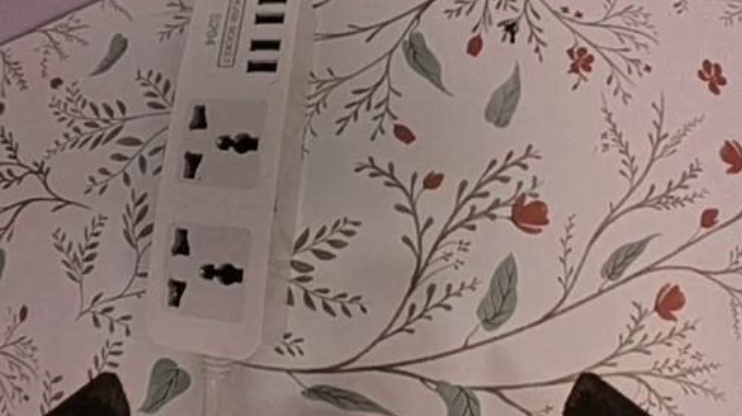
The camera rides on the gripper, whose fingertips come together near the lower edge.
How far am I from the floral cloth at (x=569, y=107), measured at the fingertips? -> The distance from the fingertips to the floral cloth is 6.6 in.
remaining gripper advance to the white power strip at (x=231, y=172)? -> The white power strip at (x=231, y=172) lies ahead of the gripper tips, along the gripper axis, by 4.2 in.
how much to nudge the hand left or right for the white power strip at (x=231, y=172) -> The side offset from the fingertips to the white power strip at (x=231, y=172) works out to 1.7 in to the left.
